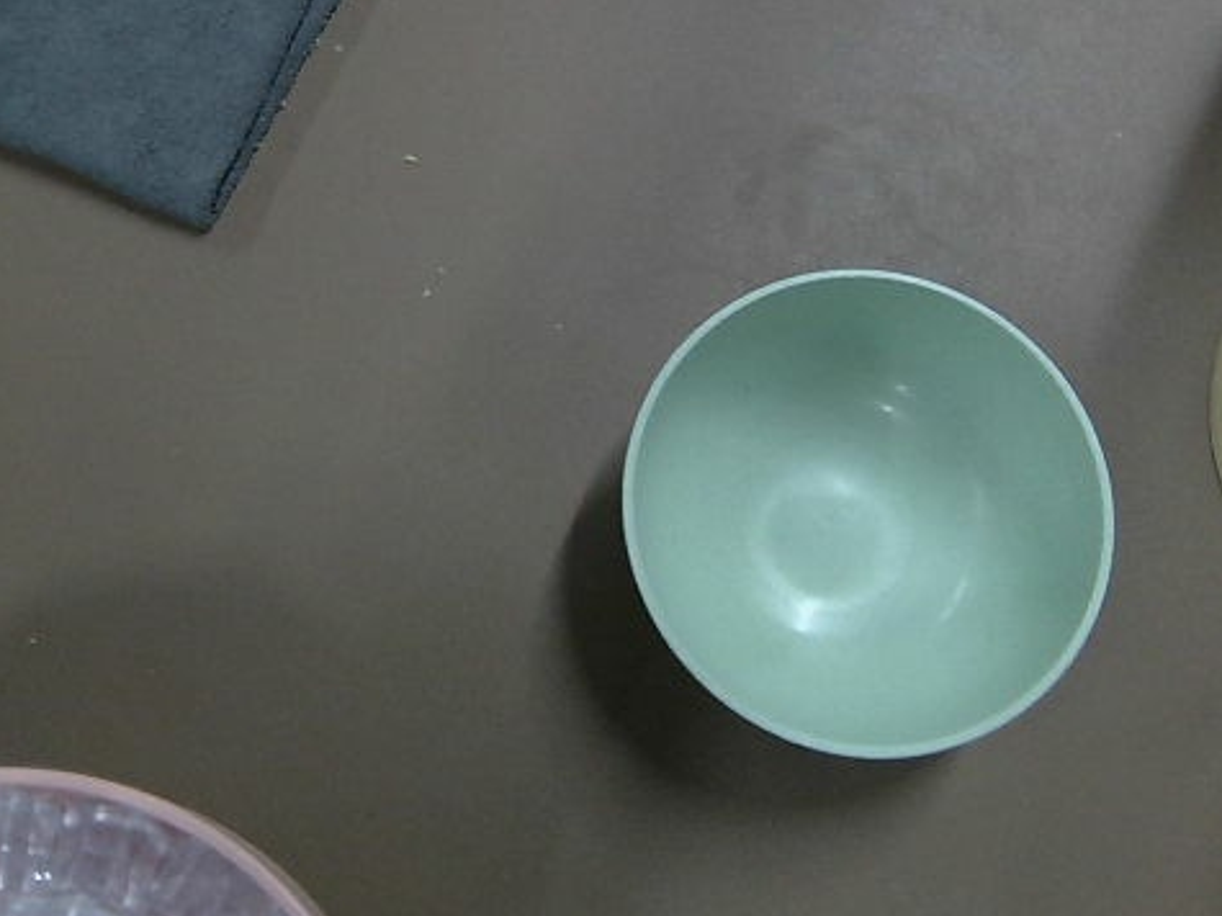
Would you mind estimating how wide the green bowl located at (870, 490) is? About 0.134 m.
distance camera the green bowl located at (870, 490) About 0.374 m.
